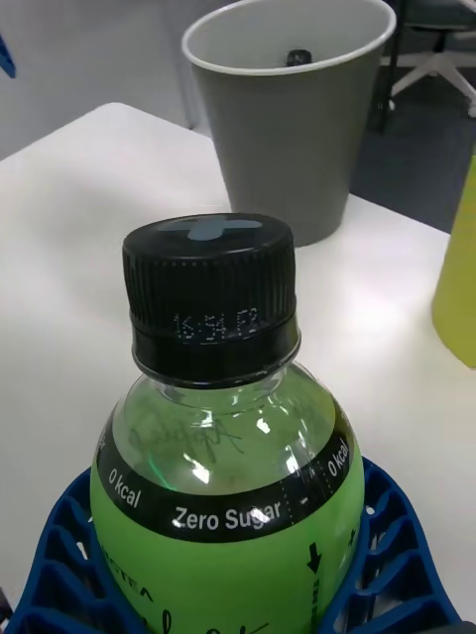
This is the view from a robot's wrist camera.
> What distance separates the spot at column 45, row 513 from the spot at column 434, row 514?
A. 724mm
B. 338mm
B
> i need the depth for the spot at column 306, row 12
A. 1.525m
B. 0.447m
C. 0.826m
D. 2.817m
B
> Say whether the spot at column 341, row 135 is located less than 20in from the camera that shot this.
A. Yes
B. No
A
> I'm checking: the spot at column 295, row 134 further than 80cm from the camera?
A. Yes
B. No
B
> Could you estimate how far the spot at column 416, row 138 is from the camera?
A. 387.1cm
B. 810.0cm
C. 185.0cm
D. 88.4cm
C
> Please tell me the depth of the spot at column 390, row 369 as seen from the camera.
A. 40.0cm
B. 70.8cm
A
